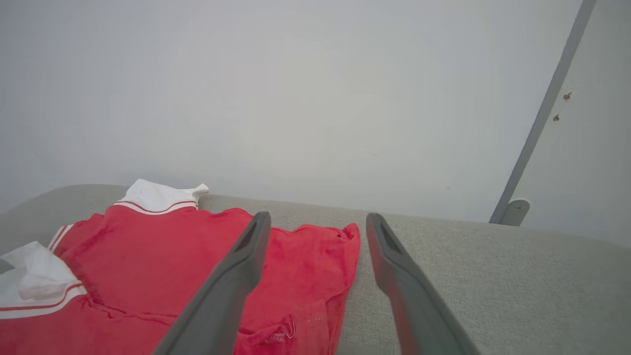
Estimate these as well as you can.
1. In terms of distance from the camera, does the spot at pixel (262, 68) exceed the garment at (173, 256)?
yes
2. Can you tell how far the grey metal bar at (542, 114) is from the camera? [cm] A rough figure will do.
Close to 37 centimeters.
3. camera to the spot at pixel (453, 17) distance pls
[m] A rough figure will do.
Estimated at 0.32 meters.
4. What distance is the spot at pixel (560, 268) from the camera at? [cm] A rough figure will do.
It's 26 centimeters away.
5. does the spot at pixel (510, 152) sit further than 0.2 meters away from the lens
yes
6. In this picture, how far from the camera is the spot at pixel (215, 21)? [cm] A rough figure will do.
Maybe 38 centimeters.
